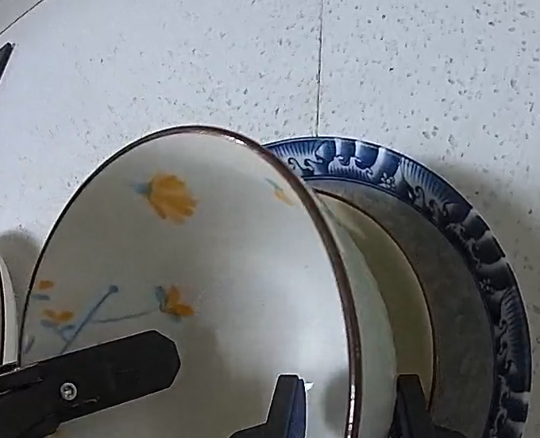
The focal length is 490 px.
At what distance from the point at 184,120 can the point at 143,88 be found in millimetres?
71

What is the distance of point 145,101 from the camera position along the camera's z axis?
0.329 m

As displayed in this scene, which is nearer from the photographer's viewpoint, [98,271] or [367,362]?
[367,362]

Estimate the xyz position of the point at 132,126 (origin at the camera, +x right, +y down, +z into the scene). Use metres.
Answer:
(-0.094, -0.064, 0.321)

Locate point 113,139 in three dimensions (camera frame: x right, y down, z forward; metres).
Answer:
(-0.109, -0.056, 0.325)

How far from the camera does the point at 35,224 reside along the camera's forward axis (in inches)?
13.74

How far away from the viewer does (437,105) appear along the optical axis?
8.40 inches

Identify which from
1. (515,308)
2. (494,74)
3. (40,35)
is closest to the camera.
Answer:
(515,308)

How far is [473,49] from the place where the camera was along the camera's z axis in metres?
0.216

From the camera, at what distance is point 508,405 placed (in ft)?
0.361

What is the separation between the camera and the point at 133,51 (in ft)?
1.206

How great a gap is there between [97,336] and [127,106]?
22.1 centimetres

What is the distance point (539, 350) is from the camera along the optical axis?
0.485ft

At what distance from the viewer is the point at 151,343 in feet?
0.509

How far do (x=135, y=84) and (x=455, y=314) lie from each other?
0.293 m

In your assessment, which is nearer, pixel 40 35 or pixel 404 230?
pixel 404 230

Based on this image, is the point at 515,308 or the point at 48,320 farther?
the point at 48,320

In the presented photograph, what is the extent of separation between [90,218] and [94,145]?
8.22 inches

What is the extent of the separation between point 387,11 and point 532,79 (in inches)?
3.73

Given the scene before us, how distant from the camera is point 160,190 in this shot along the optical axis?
0.477 ft

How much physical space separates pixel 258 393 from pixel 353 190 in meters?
0.074

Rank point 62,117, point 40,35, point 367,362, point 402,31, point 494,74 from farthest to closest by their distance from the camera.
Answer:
point 40,35
point 62,117
point 402,31
point 494,74
point 367,362

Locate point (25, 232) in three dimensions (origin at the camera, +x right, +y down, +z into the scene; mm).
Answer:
(-196, 6, 354)
